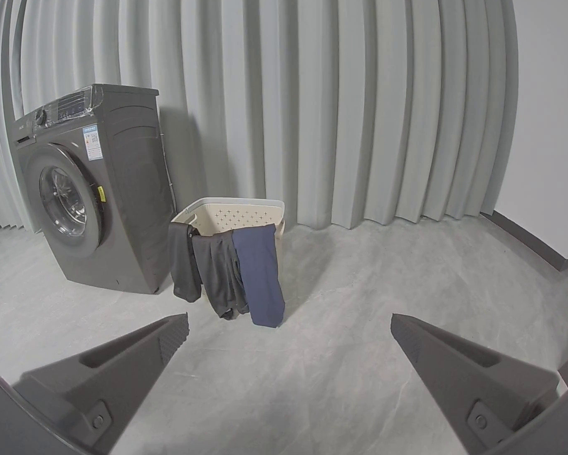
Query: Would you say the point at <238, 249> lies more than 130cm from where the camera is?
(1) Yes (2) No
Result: 2
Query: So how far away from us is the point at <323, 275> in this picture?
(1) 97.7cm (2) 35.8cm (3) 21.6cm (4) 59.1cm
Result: 1
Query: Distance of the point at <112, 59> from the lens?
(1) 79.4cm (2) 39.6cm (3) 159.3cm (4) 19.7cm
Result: 1
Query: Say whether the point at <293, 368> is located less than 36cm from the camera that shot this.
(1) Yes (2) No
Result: 2
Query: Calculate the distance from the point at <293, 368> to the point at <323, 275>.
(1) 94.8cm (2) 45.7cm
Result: 2
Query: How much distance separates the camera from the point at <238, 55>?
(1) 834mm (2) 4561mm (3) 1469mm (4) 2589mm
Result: 1
